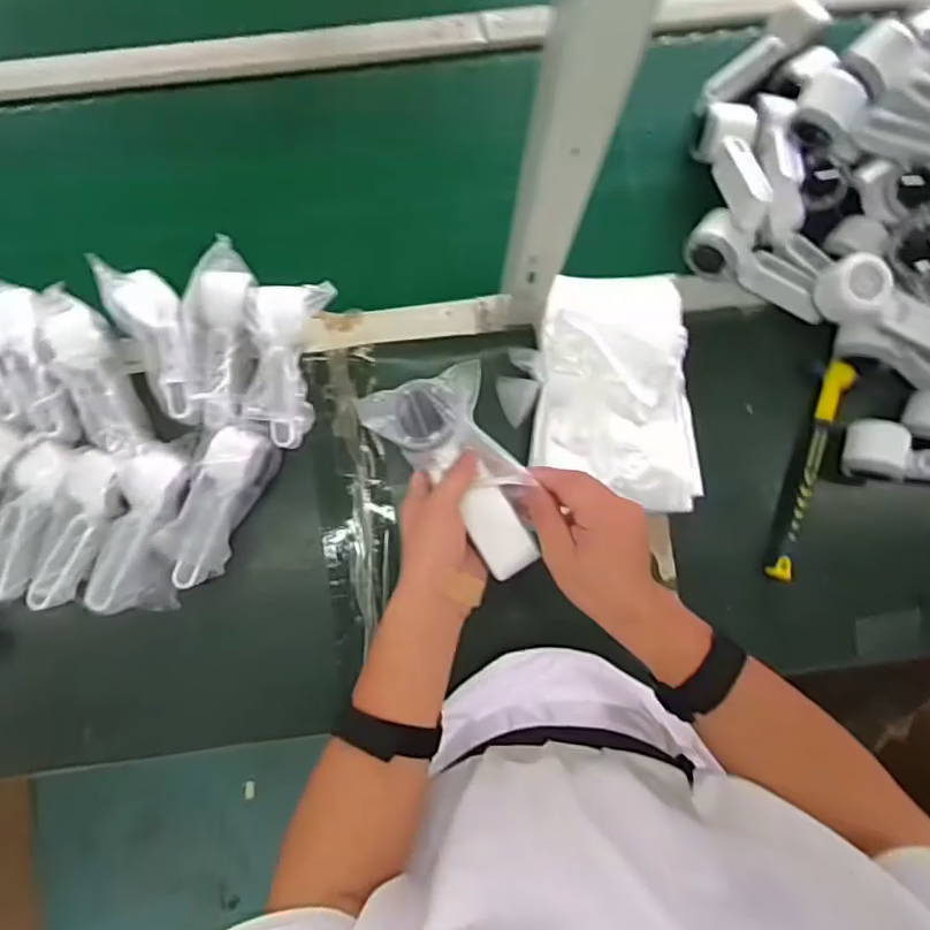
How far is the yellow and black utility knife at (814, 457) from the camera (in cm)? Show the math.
Edges: (845, 361), (774, 581)
Real size across the view ≈ 24.9 cm
Apparent size = sqrt((845 - 774)^2 + (581 - 361)^2) = 231 px
Focal length ≈ 670 px
Depth = focal length * real size / apparent size = 670 * 24.9 / 231 = 72.2 cm
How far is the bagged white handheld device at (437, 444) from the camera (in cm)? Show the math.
Edges: (414, 379), (505, 580)
Real size across the view ≈ 17.4 cm
Apparent size = sqrt((505 - 414)^2 + (580 - 379)^2) = 221 px
Depth = focal length * real size / apparent size = 670 * 17.4 / 221 = 52.8 cm
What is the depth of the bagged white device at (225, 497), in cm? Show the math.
Edges: (258, 432), (175, 588)
Real size across the view ≈ 18.0 cm
Apparent size = sqrt((258 - 175)^2 + (588 - 432)^2) = 177 px
Depth = focal length * real size / apparent size = 670 * 18.0 / 177 = 68.1 cm
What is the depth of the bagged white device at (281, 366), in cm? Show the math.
Edges: (306, 285), (278, 448)
Real size across the view ≈ 17.2 cm
Apparent size = sqrt((306 - 278)^2 + (448 - 285)^2) = 165 px
Depth = focal length * real size / apparent size = 670 * 17.2 / 165 = 69.8 cm
